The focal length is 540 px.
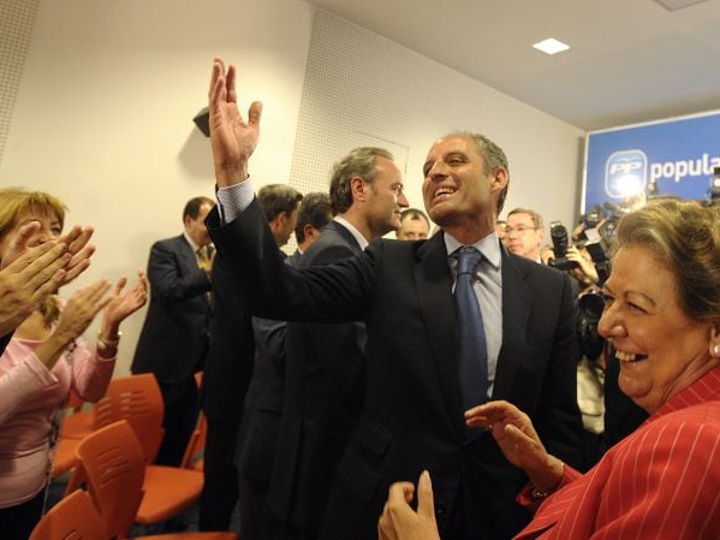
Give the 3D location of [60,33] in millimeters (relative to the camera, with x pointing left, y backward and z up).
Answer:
(2180, -3926, 1725)

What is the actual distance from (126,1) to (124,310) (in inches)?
119

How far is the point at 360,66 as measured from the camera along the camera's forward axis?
17.1 feet

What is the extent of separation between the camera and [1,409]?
1.59 meters

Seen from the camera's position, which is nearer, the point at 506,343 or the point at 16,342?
the point at 506,343

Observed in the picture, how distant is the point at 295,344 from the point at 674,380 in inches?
50.7

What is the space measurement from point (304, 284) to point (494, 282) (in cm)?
64

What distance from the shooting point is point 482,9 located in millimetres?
4635

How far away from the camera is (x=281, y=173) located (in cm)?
487

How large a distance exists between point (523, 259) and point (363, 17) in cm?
396

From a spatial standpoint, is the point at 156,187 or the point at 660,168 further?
the point at 660,168

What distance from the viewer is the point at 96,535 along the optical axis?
149cm

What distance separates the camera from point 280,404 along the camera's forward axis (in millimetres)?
2190

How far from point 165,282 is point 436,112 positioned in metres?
3.49

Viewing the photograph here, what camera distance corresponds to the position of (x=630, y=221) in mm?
1113

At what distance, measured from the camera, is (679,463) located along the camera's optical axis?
75 cm

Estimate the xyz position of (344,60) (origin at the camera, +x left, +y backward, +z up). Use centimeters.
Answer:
(15, -512, 199)

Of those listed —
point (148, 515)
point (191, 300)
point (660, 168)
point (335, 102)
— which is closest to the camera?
point (148, 515)

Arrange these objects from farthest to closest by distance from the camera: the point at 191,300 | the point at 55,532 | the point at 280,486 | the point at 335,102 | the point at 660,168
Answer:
the point at 660,168
the point at 335,102
the point at 191,300
the point at 280,486
the point at 55,532

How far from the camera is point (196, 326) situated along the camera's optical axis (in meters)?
3.93

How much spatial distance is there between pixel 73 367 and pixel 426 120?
452 cm

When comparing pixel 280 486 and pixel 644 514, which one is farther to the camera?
pixel 280 486

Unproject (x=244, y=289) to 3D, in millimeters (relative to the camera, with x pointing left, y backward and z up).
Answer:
(261, -1218, -43)
